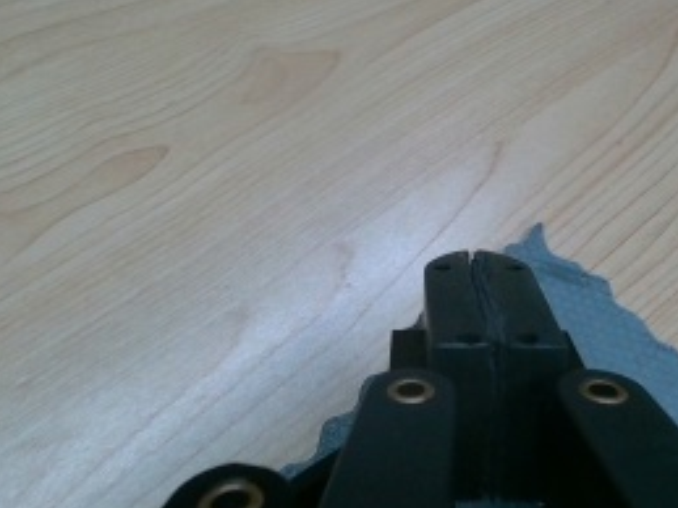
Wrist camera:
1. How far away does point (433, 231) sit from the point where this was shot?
16 centimeters
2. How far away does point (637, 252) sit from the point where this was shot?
16 centimeters
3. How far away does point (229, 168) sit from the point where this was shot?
17 centimeters
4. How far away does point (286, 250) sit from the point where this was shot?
16 centimeters
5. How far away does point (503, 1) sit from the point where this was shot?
22 centimeters
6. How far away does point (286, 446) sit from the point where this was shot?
13 centimeters
